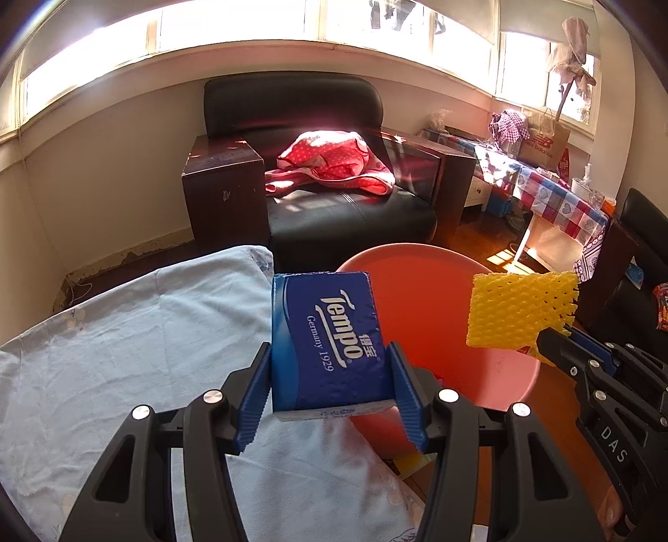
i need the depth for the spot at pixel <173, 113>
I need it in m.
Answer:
The spot at pixel <173, 113> sits about 0.766 metres away.
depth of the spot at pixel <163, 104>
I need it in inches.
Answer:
It's roughly 28.0 inches from the lens.
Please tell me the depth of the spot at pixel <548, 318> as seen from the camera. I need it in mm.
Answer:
Roughly 118 millimetres from the viewpoint.
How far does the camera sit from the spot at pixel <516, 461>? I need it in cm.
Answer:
The camera is 4.3 centimetres from the spot at pixel <516, 461>.
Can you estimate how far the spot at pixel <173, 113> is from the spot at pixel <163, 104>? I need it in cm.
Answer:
Roughly 6.9 centimetres in a straight line.
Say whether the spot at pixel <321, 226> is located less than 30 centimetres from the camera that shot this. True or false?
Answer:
false
